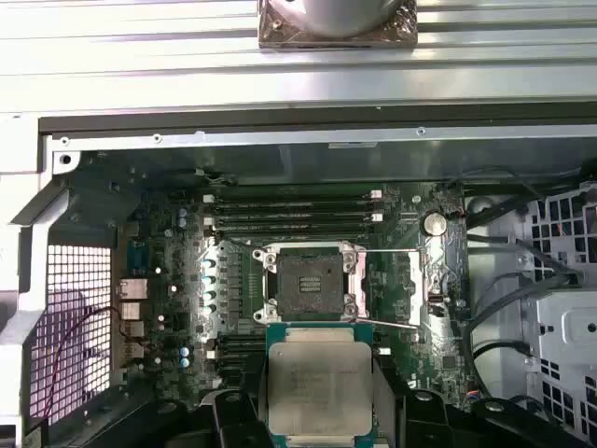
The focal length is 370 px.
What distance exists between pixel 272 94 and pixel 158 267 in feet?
0.660

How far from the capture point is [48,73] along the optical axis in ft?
1.169

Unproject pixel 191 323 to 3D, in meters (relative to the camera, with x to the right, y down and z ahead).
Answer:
(-0.094, 0.086, 0.333)

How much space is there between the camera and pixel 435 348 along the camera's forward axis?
1.076 feet

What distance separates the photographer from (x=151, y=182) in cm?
31.1

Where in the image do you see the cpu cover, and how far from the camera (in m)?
[416, 288], 0.332 m

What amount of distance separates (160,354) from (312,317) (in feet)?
0.458

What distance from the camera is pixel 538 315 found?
0.249m

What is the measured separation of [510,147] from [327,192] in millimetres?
149

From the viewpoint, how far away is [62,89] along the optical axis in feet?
1.172

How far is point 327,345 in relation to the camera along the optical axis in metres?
0.156

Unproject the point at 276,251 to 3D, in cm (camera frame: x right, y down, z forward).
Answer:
(-1.8, 2.1, 33.6)

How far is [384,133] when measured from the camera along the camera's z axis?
0.192 meters

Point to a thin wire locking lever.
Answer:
(389,324)

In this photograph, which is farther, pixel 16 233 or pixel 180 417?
pixel 16 233

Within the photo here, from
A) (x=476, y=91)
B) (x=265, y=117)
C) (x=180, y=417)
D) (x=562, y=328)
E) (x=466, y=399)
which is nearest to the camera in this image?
(x=180, y=417)

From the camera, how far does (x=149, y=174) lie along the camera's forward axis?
290 millimetres

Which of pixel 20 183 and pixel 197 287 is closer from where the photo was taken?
pixel 20 183

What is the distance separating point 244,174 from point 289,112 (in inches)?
5.33
